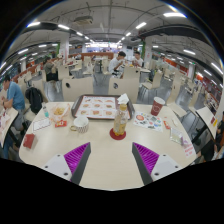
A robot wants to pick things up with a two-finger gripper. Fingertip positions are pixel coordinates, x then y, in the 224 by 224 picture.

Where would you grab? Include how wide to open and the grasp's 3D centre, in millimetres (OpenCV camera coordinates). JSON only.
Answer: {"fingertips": [[116, 106], [128, 117]], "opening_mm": 79, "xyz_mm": [39, 1, 363]}

